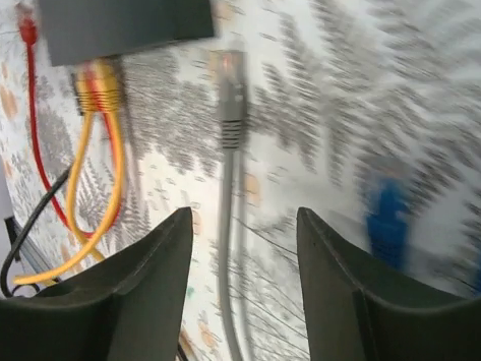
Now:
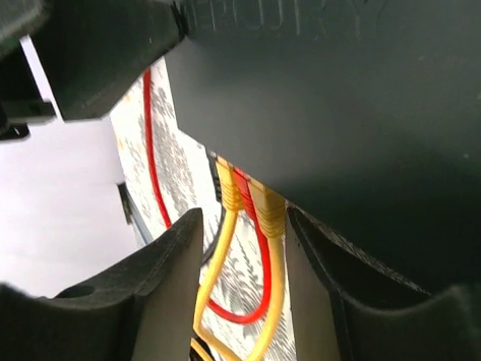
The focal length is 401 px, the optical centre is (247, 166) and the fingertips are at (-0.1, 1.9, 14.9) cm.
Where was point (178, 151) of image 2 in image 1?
[58, 123]
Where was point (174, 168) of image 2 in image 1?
[56, 144]
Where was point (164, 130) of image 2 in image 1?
[47, 114]
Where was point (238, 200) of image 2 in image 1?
[94, 103]
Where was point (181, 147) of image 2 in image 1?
[60, 117]
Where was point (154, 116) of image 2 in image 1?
[38, 107]
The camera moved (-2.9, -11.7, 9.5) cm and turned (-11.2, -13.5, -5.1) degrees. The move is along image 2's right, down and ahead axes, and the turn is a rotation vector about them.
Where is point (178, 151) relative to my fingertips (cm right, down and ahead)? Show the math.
Same point in image 1: (58, 123)
Lens distortion: small
Corrected for the turn = (58, 123) rotated by (11.2, 13.5, 5.1) degrees = (166, 35)
Parallax in y = 35 - 151 = -116 px
Pixels from centre = 35 - 166 = -131 px
Depth = (focal length * move down - pixels from centre * move ahead) / parallax = (401 * (-11.7) - (-131) * 9.5) / (-116) = (-4691.7 - (-1244.5)) / (-116) = -3447.2 / (-116) = 29.7 cm
Right of the camera = (x - centre x) * depth / focal length = (178 - 247) * 29.7 / 401 = -5.1 cm
Down from the camera = (y - centre y) * depth / focal length = (151 - 166) * 29.7 / 401 = -1.1 cm
Offset = (right, down, depth) - fingertips = (-5.1, -1.1, 29.7) - (-0.1, 1.9, 14.9) = (-5.0, -3.0, 14.8) cm
Between the fingers? no
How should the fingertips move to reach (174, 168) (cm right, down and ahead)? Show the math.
Same point in image 1: (56, 144)
Lens distortion: small
Corrected for the turn = (56, 144) rotated by (11.2, 13.5, 5.1) degrees = (164, 56)
Parallax in y = 56 - 168 = -112 px
Pixels from centre = 56 - 166 = -110 px
Depth = (focal length * move down - pixels from centre * move ahead) / parallax = (401 * (-11.7) - (-110) * 9.5) / (-112) = (-4691.7 - (-1045)) / (-112) = -3646.7 / (-112) = 32.6 cm
Right of the camera = (x - centre x) * depth / focal length = (174 - 247) * 32.6 / 401 = -5.9 cm
Down from the camera = (y - centre y) * depth / focal length = (168 - 166) * 32.6 / 401 = 0.2 cm
Offset = (right, down, depth) - fingertips = (-5.9, 0.2, 32.6) - (-0.1, 1.9, 14.9) = (-5.8, -1.7, 17.7) cm
Between the fingers? no
